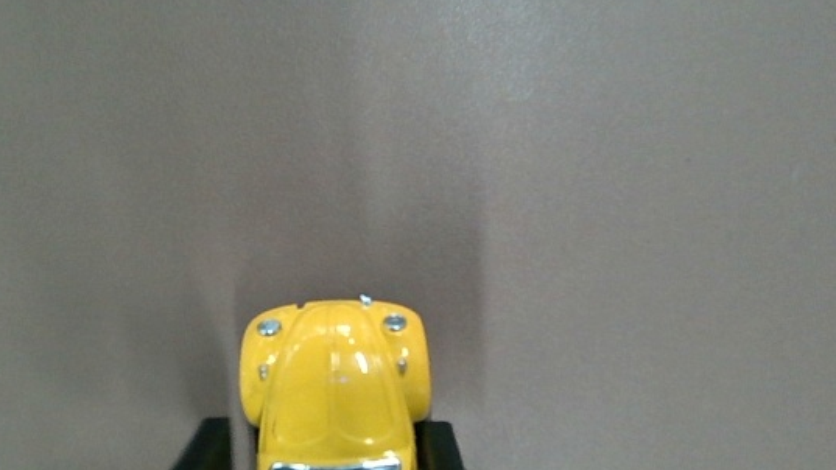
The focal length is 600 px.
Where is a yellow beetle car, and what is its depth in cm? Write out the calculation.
Position in the image: (337, 378)
Endpoints: (257, 449), (414, 449)
Size in pixels = 414 − 257 = 157 px
True size ≈ 3.4 cm
Distance = focal length × true size ÷ size in pixels = 600 × 3.4 ÷ 157 = 13.0 cm
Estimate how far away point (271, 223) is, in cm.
16.2
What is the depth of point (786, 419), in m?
0.164
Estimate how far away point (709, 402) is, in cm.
16.4
